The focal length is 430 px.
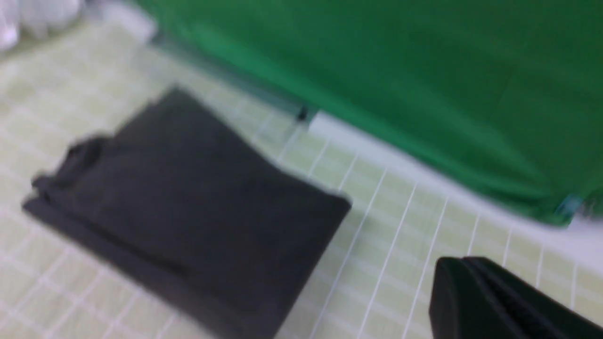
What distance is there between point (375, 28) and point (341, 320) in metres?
0.366

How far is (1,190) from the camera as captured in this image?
548 mm

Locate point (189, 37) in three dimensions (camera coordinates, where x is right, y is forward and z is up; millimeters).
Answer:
(-202, 719, 235)

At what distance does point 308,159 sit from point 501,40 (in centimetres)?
29.6

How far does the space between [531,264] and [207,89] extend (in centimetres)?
55.1

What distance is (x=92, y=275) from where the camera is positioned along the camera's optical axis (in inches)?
19.36

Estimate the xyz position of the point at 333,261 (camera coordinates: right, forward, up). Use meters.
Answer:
(0.029, 0.538, -0.106)

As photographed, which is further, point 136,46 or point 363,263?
point 136,46

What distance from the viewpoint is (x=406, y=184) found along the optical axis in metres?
0.631

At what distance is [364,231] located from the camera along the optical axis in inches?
22.47

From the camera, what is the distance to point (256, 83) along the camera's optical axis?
0.721 metres

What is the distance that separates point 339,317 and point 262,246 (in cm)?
12.0

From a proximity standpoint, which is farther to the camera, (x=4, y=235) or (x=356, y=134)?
(x=356, y=134)

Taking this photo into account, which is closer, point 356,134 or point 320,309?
point 320,309

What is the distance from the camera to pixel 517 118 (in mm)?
562

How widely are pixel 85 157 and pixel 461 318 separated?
0.580 meters

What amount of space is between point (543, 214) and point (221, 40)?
0.559 metres

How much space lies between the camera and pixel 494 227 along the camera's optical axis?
0.600 metres

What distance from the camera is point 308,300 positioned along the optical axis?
501 millimetres

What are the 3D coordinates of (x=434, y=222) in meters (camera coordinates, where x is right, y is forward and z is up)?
(0.172, 0.593, -0.063)

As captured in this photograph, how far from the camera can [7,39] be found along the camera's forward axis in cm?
65.5
